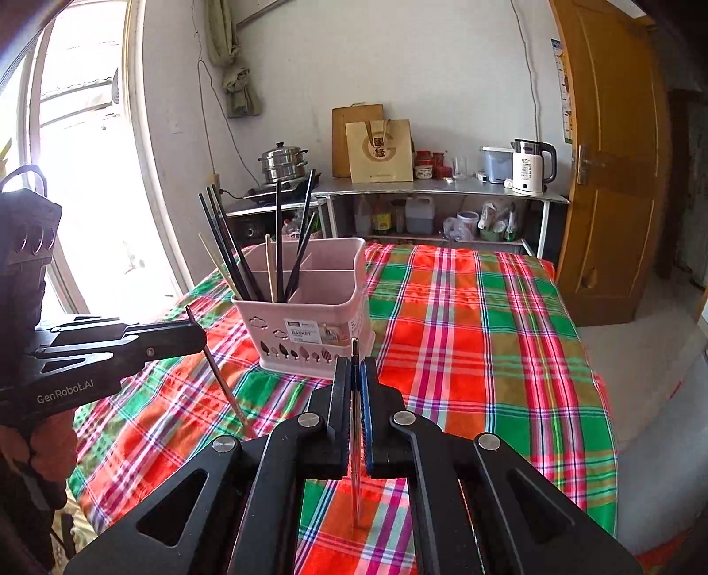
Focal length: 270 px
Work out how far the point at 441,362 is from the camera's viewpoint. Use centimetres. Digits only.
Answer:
31.5
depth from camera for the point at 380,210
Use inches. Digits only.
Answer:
58.6
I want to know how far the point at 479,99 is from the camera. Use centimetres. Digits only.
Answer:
106.6
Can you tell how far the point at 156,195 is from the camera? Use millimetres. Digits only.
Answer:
1081
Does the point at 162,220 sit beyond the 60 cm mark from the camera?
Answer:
Yes
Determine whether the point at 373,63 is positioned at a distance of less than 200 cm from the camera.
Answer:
Yes
